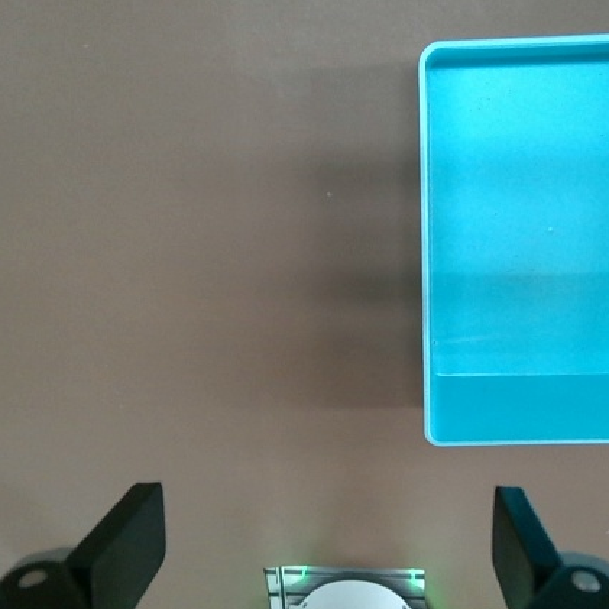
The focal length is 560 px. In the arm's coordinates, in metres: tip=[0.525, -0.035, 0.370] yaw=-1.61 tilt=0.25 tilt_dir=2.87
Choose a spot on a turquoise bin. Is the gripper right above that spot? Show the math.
Turquoise bin: at (596, 165)
Where the gripper would land: (378, 218)
Offset right in the image ≈ 0.190 m
Offset up in the image ≈ 0.047 m
Image right, in the arm's axes = (cos(yaw), sin(yaw)) = (cos(-1.61), sin(-1.61)) = (-0.039, -0.999)
Image up, in the arm's axes = (-sin(yaw), cos(yaw)) = (0.999, -0.039)
Move = offset right · image right + offset up · image up = 0.190 · (-0.039, -0.999) + 0.047 · (0.999, -0.039) = (0.040, -0.192) m
New position = tip + move = (0.525, -0.035) + (0.040, -0.192) = (0.565, -0.227) m
Distance to move = √(0.040² + (-0.192)²) = 0.196 m
Lined up (within 0.02 m)? 0.196 ≥ 0.02, so no
